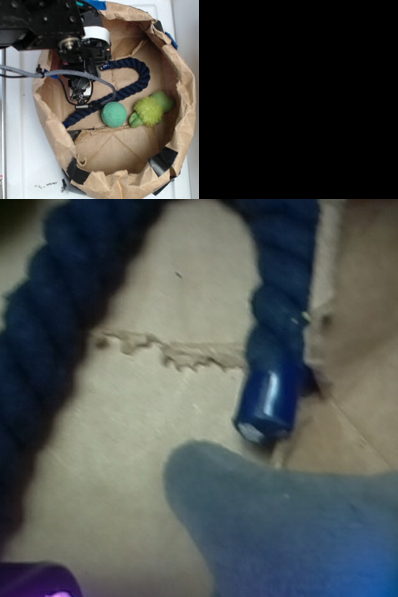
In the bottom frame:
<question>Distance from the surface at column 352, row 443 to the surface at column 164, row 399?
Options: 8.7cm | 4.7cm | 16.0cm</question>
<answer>4.7cm</answer>
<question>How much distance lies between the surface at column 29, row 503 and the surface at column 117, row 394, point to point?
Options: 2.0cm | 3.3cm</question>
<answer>3.3cm</answer>
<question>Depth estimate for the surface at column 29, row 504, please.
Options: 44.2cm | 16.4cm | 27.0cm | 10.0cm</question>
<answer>10.0cm</answer>
